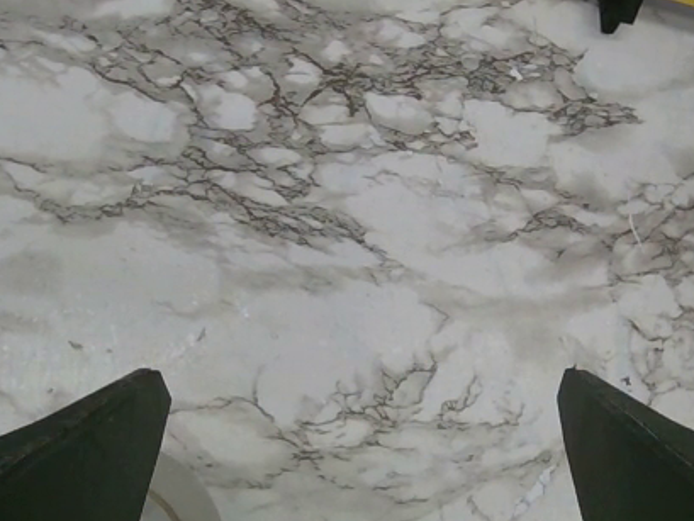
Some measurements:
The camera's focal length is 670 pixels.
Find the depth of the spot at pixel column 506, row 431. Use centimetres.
around 35.0 cm
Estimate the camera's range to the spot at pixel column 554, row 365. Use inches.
around 14.4 in
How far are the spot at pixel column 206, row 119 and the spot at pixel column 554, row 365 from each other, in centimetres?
around 23.0 cm
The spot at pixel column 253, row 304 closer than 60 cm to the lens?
yep
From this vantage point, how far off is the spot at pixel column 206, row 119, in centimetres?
around 35.0 cm
